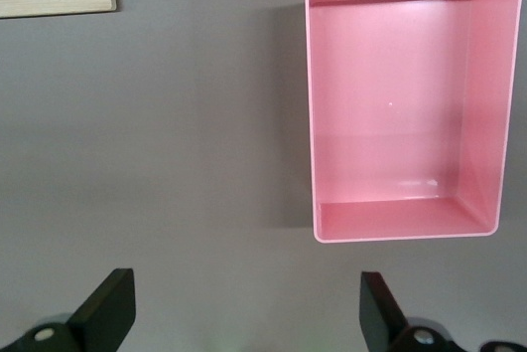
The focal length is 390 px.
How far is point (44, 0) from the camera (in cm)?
52.0
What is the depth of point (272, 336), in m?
0.673
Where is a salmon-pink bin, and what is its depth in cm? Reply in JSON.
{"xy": [411, 57], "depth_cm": 54.0}
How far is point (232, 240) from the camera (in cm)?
62.4
